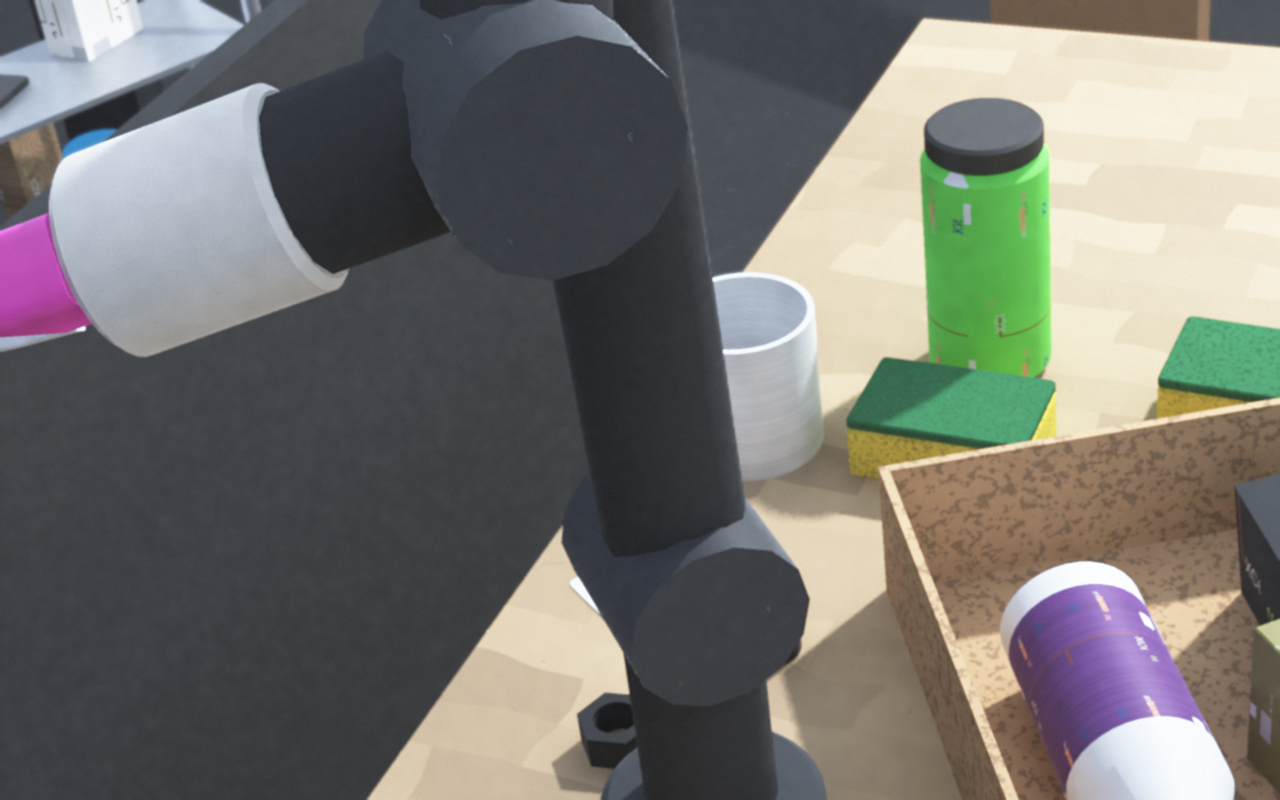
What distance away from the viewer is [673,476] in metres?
0.836

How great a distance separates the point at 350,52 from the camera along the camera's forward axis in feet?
4.340

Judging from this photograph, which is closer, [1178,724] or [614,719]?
[1178,724]

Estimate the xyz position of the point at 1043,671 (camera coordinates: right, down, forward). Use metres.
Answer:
(0.173, 0.117, 0.976)

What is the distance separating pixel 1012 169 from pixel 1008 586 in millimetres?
219

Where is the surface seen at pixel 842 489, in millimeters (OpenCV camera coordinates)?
(106, 47, 1188)

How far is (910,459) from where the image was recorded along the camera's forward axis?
117.3cm

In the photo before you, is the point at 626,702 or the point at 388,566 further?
the point at 388,566

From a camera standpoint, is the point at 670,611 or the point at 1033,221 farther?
the point at 1033,221

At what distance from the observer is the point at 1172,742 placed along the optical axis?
91.4 centimetres

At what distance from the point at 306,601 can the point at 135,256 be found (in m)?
0.729

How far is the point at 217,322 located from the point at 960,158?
1.892 feet

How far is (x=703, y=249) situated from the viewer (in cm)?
80.1

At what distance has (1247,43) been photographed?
3.346 metres

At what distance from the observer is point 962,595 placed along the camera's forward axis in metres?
1.103

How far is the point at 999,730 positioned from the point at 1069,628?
0.071 m

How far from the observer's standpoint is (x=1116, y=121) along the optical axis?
148.1 centimetres
